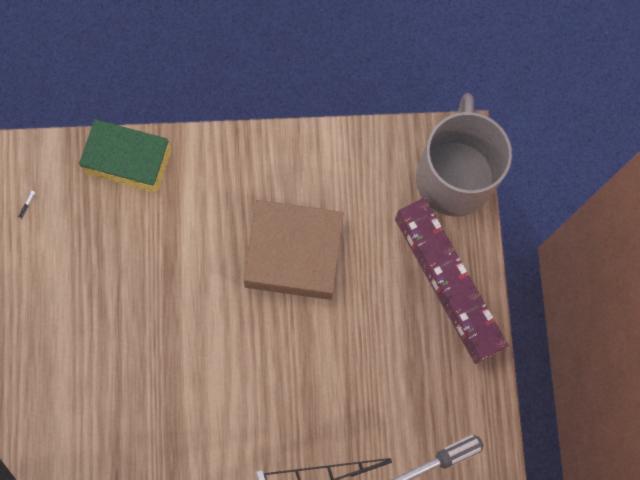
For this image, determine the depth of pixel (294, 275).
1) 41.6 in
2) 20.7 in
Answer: 1) 41.6 in
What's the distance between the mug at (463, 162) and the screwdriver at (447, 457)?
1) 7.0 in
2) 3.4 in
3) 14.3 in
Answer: 3) 14.3 in
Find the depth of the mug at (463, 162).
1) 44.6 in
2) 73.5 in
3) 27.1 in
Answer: 1) 44.6 in
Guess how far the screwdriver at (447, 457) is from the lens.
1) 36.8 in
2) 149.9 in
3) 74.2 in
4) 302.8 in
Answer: 1) 36.8 in
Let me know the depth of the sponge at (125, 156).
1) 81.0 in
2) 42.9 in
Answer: 2) 42.9 in
